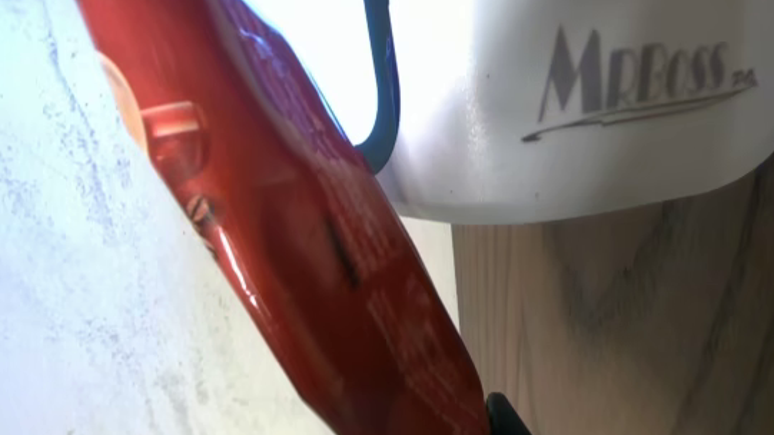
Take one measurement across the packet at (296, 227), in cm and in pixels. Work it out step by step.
Physical size ≈ 2.2 cm
Edge pixels: (225, 274), (374, 177)
Apparent size = √((374 − 225)² + (274 − 177)²) = 178 px
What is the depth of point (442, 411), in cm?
6.4
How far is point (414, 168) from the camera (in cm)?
7.8
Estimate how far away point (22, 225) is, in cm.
17.2
